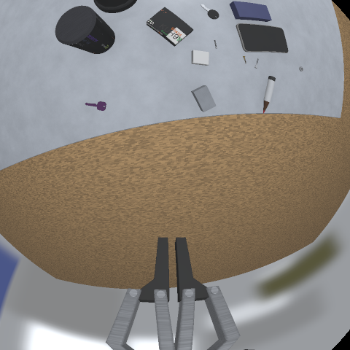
* **the block at [203, 98] depth value:** 28.3 centimeters.
* **the can at [85, 31] distance from viewpoint:** 11.2 centimeters.
* **the marker at [268, 92] z distance from camera:** 28.6 centimeters.
* **farther one between the box at [169, 26] and the key at [98, 106]:** The key.
* **the phone at [259, 41] z-depth:** 22.0 centimeters.
* **distance camera to the surface at [222, 238]:** 201.0 centimeters.
* **camera-to-surface at [35, 111] distance:** 24.9 centimeters.
* **Euclidean the phone at [259, 41]–the can at [85, 31]:** 34.6 centimeters.
